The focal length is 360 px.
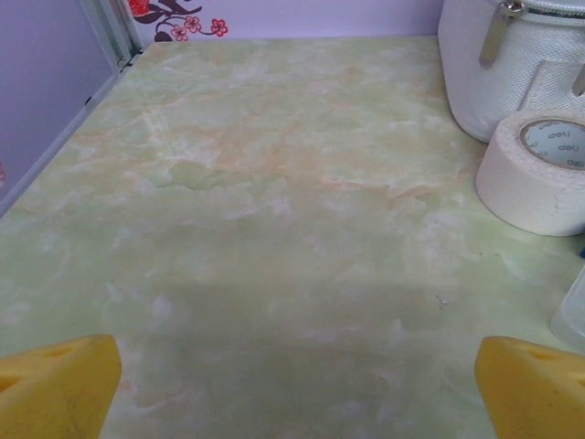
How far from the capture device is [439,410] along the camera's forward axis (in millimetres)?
140

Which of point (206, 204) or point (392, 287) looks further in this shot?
point (206, 204)

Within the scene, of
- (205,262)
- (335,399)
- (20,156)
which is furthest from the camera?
(20,156)

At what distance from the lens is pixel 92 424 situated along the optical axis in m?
0.083

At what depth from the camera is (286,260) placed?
192 mm

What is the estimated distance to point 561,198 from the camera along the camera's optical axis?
0.171 meters

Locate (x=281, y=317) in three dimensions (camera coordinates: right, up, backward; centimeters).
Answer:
(-0.5, -4.7, -17.1)

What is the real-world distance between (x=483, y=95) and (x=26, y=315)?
0.950 ft

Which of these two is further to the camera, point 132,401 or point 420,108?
point 420,108

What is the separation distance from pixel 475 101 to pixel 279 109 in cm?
14.2

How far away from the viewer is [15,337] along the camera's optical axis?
17.4cm

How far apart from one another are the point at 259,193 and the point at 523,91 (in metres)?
0.165

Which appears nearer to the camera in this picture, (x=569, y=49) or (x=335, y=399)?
(x=335, y=399)

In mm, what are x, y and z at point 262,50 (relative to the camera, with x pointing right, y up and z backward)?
(-30, 169, -360)

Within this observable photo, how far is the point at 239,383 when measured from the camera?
15.3 centimetres

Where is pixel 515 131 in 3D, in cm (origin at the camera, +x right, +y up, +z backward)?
(12.0, 4.7, -19.1)

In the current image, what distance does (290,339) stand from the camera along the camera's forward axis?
164mm

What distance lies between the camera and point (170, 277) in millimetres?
191

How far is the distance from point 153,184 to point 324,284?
137mm

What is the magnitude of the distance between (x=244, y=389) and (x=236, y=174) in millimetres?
136

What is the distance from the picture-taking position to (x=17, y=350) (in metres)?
0.170

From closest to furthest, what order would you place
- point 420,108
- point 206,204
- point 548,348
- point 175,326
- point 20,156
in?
point 548,348
point 175,326
point 206,204
point 420,108
point 20,156

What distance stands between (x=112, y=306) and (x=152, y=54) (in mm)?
296
